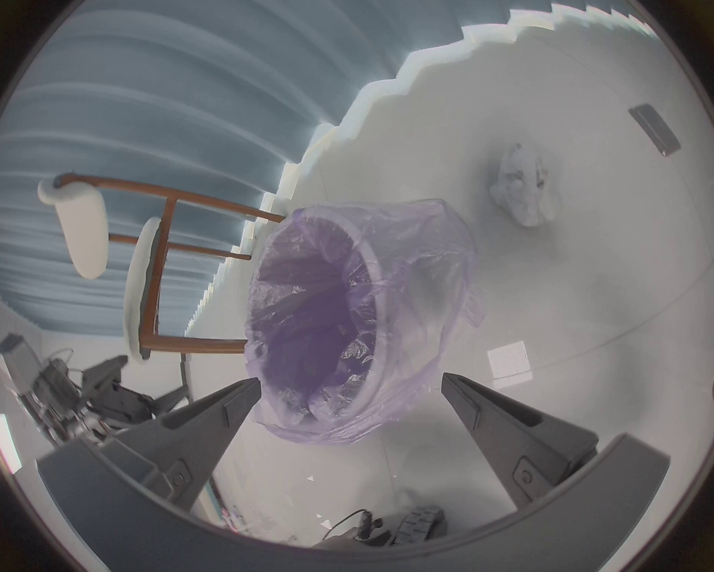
Tell me which of the spot at pixel column 196, row 209 and the spot at pixel column 231, row 130 is more distant from the lens.
Answer:
The spot at pixel column 196, row 209
From the viewpoint of this shot, is the spot at pixel column 490, row 224 under 10 cm away? (Y/N)
Answer:
N
how far between the spot at pixel column 438, row 372 and the spot at pixel column 490, row 224
Answer:
27.2 cm
What's the range from the camera to the spot at pixel column 347, row 185?
Answer:
50.5 cm
What distance is the spot at pixel column 255, row 130 from the camera at?
Answer:
45.1 cm
i need the depth for the spot at pixel column 396, row 439
Answer:
34.6 cm
For this image, determine the depth of the spot at pixel column 438, row 372.
Answer:
32.0 cm
Work out how far the spot at pixel column 255, row 130 is from the spot at pixel column 347, row 185.
Answer:
33.7 cm
